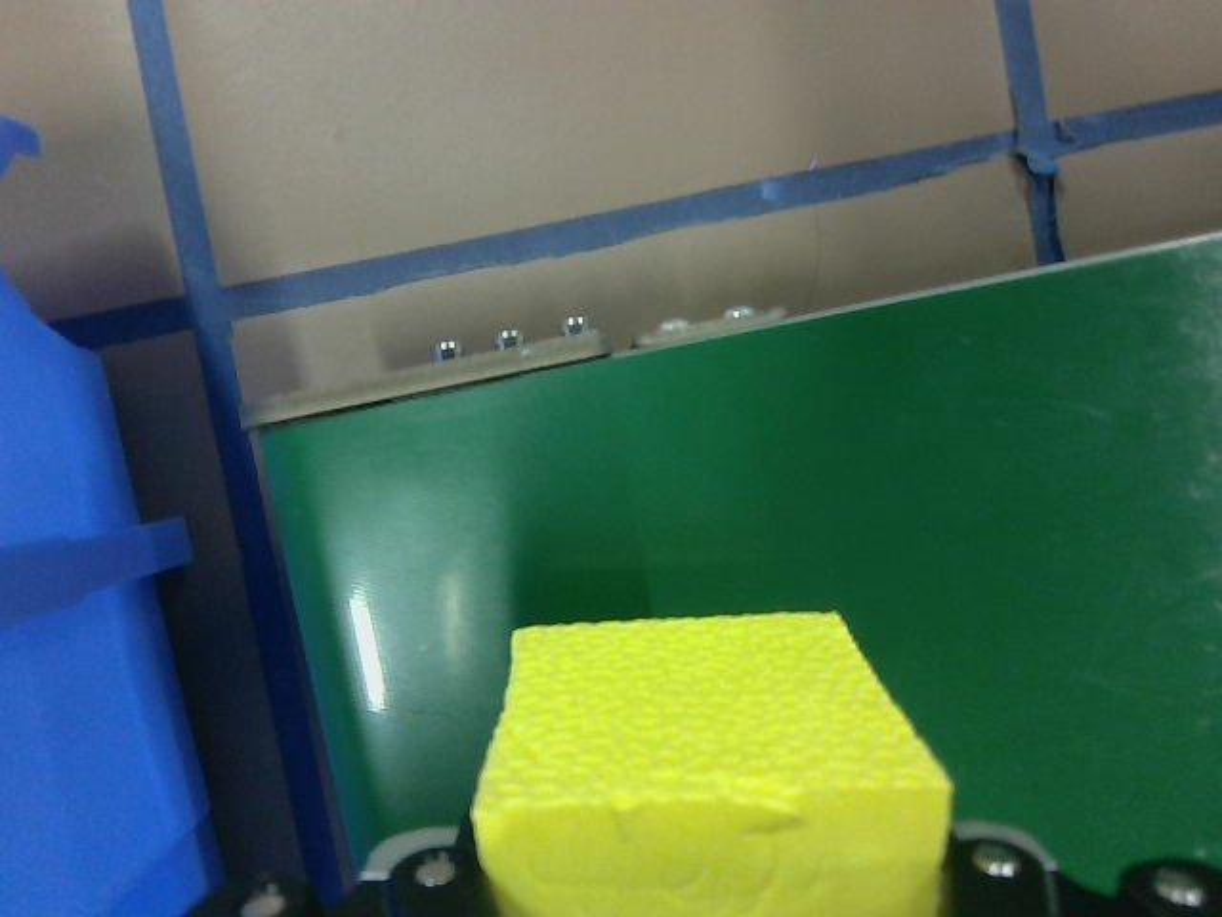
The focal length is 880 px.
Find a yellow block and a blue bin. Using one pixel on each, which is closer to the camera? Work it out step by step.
Yellow block: at (684, 765), depth ≈ 11.9 cm
Blue bin: at (104, 803), depth ≈ 20.3 cm
Compare the depths: 11.9 < 20.3
Closer to the camera: yellow block
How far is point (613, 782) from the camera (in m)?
0.117
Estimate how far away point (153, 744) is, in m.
0.229
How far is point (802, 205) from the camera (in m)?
0.253
